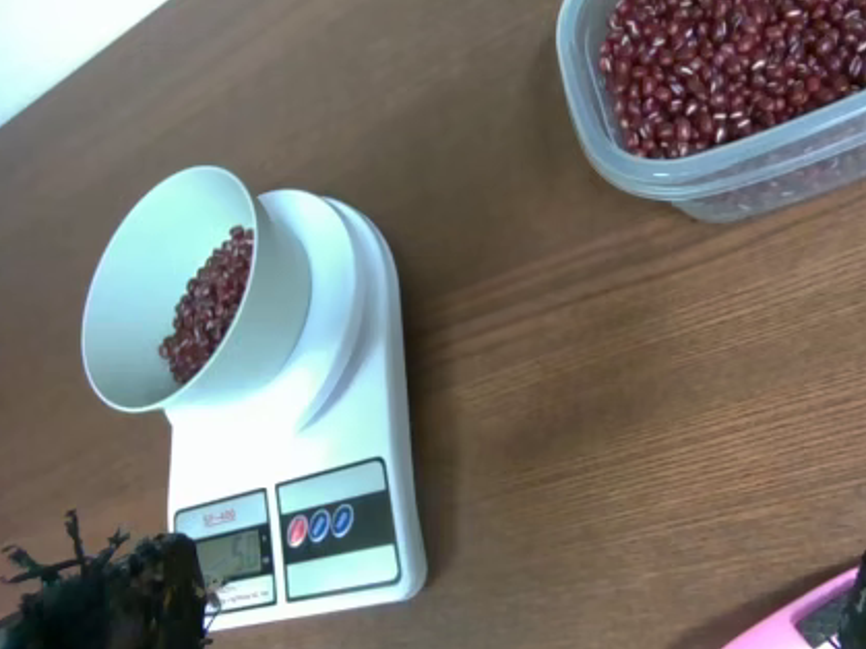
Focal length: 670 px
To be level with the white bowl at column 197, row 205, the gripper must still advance 26.6 cm.
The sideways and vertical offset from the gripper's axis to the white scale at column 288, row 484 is 12.1 cm left and 13.3 cm down.
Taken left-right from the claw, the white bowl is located 17.5 cm left.
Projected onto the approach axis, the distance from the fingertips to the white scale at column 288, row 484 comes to 19.2 cm.
